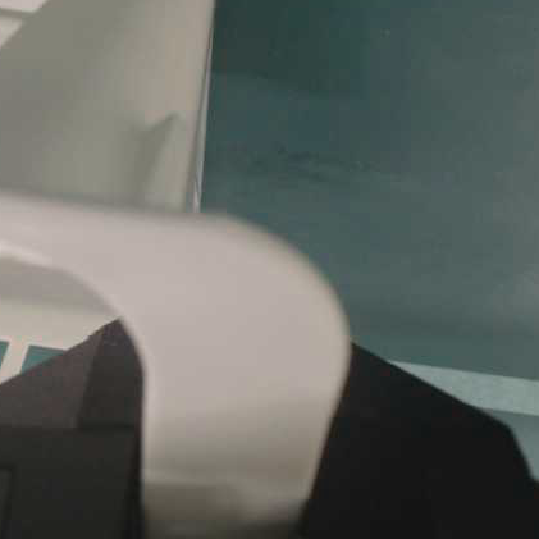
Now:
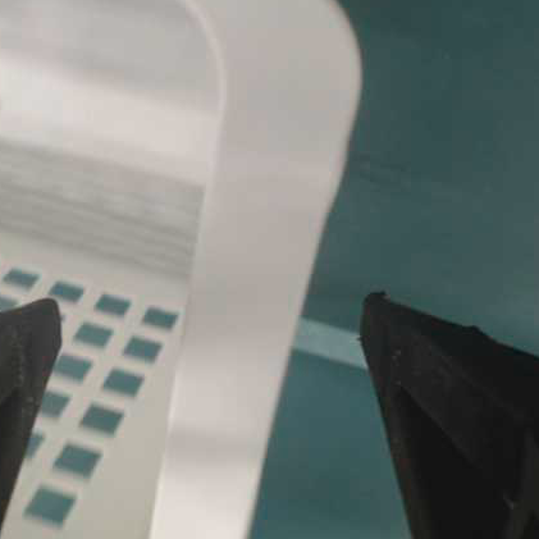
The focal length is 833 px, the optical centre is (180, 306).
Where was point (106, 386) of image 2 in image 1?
hidden
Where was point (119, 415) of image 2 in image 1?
hidden
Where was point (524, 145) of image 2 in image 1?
[516, 126]
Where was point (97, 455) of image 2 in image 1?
out of view
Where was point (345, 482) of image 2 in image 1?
hidden
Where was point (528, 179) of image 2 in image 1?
[521, 165]
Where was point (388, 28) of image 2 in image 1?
[353, 5]
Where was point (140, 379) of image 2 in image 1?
hidden
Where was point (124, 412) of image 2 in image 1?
hidden
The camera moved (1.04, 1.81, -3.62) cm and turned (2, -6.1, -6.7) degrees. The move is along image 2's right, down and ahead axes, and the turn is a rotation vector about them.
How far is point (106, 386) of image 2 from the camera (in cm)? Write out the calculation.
Same point in image 1: hidden, so can't triangulate
Depth ~ 23.2 cm
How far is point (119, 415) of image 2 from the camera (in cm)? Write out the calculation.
Same point in image 1: hidden, so can't triangulate
Depth ~ 22.4 cm
